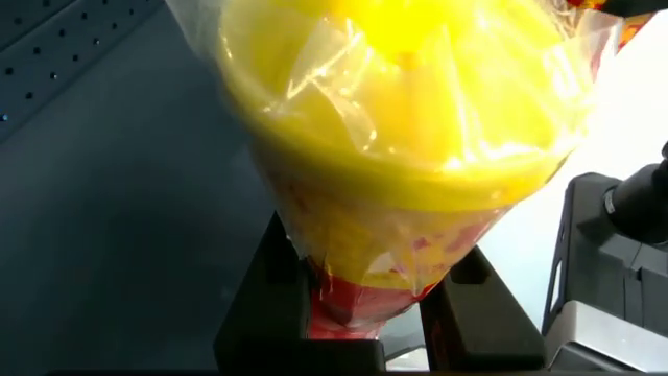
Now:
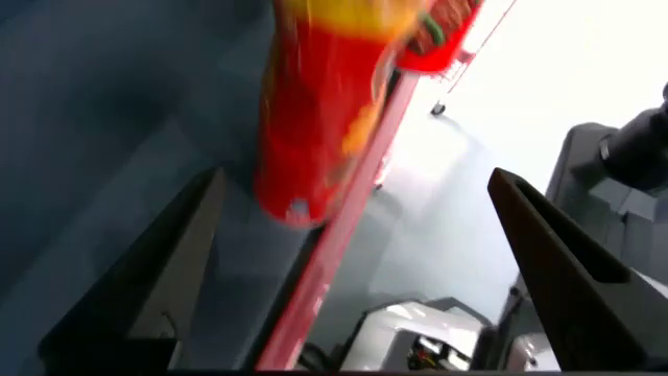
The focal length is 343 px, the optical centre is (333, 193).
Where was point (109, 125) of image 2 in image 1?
[111, 260]
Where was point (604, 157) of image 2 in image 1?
[610, 211]
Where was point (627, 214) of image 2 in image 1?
[641, 271]
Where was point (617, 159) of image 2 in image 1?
[622, 213]
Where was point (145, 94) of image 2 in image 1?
[148, 218]
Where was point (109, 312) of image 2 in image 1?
on the gripper
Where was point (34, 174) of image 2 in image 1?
[31, 331]
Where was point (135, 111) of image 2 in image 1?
[138, 239]
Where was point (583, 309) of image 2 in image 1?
on the gripper
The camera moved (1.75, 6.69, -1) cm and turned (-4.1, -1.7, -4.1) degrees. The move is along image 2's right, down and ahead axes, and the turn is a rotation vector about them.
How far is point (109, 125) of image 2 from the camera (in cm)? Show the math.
Same point in image 1: (111, 260)
Lens distortion: small
With the camera's turn undone = (111, 260) rotated by (4.1, 1.7, 4.1) degrees = (124, 219)
Shift in y = 219 - 125 = 94 px
Pixels from centre = 219 - 193 = 26 px
Depth = (focal length × move down - pixels from centre × move ahead) / shift = (343 × 6.69 - 26 × (-1)) / 94 = (2294.67 - (-26)) / 94 = 2320.67 / 94 = 24.7 cm
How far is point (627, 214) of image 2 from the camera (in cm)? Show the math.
Same point in image 1: (641, 271)
Lens distortion: small
With the camera's turn undone = (641, 271) rotated by (4.1, 1.7, 4.1) degrees = (649, 270)
Shift in y = 270 - 214 = 56 px
Pixels from centre = 270 - 193 = 77 px
Depth = (focal length × move down - pixels from centre × move ahead) / shift = (343 × 6.69 - 77 × (-1)) / 56 = (2294.67 - (-77)) / 56 = 2371.67 / 56 = 42.4 cm
